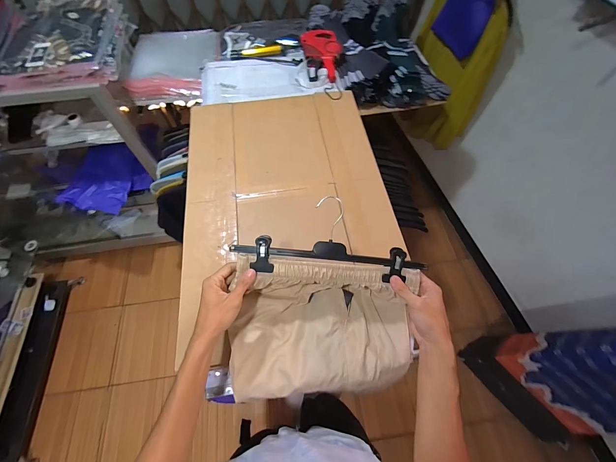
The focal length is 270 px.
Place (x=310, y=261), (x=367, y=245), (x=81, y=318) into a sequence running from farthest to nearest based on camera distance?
(x=81, y=318) → (x=367, y=245) → (x=310, y=261)

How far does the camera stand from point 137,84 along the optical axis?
0.963m

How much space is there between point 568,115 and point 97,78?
1750 mm

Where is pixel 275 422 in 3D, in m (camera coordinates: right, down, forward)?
(-0.154, 0.914, 1.305)

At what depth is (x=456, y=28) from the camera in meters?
1.203

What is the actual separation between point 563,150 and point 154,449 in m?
1.706

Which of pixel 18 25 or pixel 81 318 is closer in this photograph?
pixel 18 25

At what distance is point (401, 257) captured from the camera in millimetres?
478

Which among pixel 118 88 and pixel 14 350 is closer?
pixel 118 88

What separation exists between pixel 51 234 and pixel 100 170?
690 millimetres

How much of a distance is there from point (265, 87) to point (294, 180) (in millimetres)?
399

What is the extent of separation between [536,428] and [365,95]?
1.633m

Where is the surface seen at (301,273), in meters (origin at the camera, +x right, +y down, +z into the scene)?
(-0.012, 0.076, 0.486)

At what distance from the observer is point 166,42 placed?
3.657 feet

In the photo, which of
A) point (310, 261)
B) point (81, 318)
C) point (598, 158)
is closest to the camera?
point (310, 261)

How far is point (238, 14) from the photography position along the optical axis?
5.732ft

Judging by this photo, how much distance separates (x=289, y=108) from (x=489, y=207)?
142.8cm

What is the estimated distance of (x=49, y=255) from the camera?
1541 mm

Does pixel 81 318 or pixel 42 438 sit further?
pixel 81 318

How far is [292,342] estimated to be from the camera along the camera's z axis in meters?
0.521

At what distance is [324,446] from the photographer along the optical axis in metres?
0.419

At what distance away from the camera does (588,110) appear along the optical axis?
1.084 metres

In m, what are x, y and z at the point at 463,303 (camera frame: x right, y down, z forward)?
(0.847, 0.398, 1.492)
